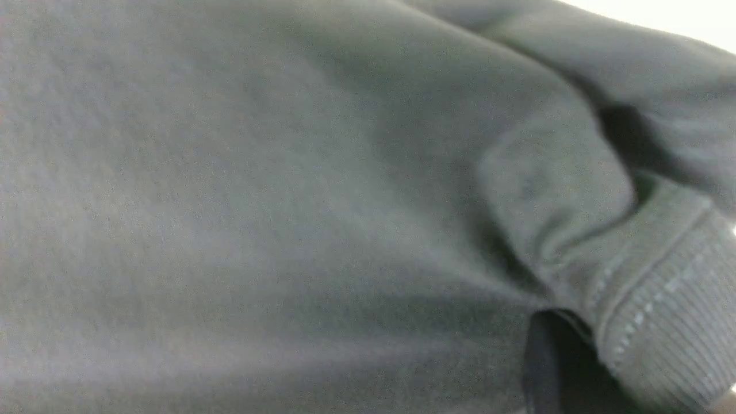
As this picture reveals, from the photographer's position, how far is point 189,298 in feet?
0.40

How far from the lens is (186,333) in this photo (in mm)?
121

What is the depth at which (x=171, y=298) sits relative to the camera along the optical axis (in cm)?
12.0
